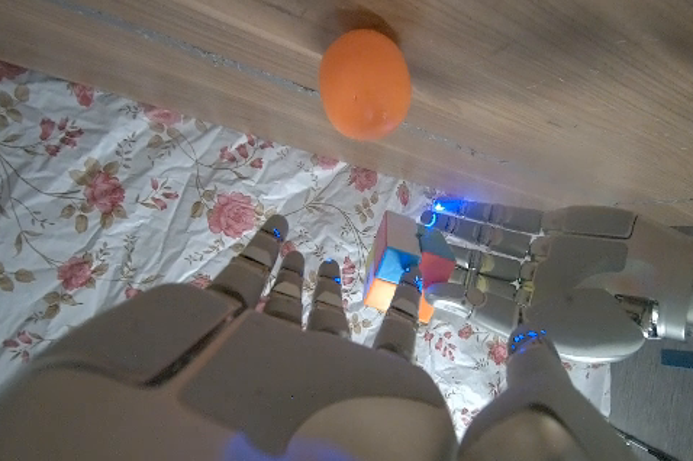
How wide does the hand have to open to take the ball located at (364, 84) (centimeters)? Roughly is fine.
~7 centimeters.
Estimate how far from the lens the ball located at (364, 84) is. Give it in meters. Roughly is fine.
~0.24 meters.
